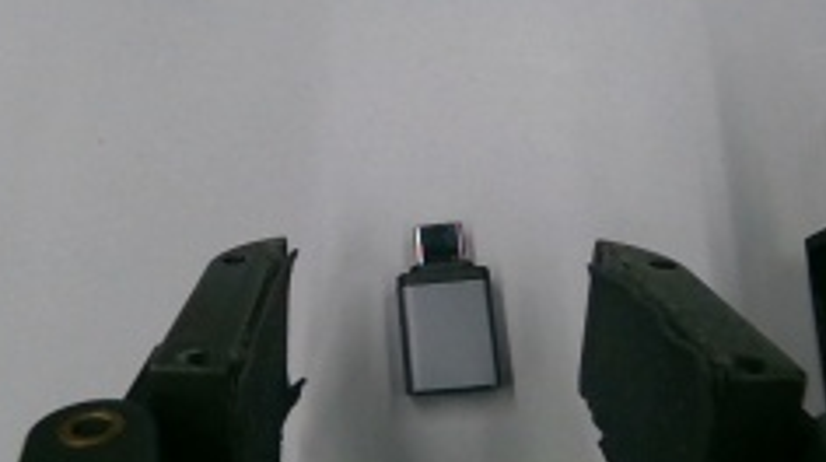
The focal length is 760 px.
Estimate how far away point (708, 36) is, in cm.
13.1
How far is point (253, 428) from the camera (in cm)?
7.6
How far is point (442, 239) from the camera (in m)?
0.12
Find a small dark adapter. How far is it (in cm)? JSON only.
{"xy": [449, 327], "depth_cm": 11.4}
